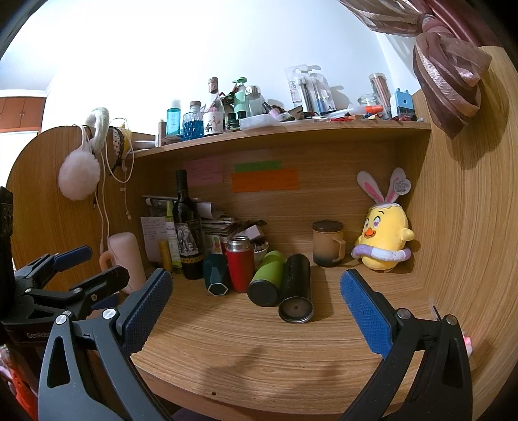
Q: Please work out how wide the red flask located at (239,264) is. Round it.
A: 6cm or so.
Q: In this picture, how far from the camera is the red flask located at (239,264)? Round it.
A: Around 43cm.
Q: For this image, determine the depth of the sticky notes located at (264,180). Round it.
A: Maybe 61cm.
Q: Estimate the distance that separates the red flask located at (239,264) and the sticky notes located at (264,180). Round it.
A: Just about 29cm.
